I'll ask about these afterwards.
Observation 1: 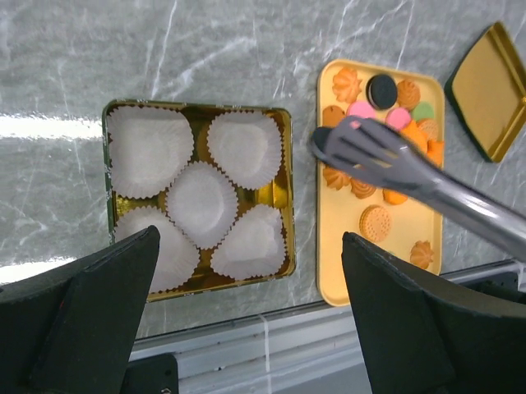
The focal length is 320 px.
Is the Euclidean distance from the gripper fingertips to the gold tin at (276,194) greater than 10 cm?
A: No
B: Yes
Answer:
B
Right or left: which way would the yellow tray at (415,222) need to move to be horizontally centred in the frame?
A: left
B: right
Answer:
A
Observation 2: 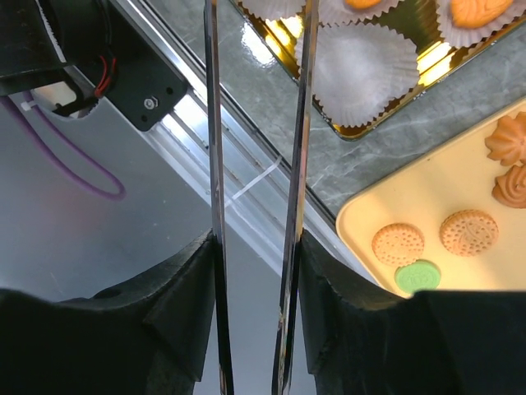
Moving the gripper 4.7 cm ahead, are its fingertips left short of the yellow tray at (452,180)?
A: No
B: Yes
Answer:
B
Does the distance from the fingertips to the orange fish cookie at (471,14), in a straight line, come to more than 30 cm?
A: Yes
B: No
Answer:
B
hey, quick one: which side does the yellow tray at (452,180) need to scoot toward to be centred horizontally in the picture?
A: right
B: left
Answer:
B
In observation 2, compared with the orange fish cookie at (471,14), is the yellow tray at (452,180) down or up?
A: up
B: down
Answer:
B
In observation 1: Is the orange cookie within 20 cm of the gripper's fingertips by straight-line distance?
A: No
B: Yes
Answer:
A
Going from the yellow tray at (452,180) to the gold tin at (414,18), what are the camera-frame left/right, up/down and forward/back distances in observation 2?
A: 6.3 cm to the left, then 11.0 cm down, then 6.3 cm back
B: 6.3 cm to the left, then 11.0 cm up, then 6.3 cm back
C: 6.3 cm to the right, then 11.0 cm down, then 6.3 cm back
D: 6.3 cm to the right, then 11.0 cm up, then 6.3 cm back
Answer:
B
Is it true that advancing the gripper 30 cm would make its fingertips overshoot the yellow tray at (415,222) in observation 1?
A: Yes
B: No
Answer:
A
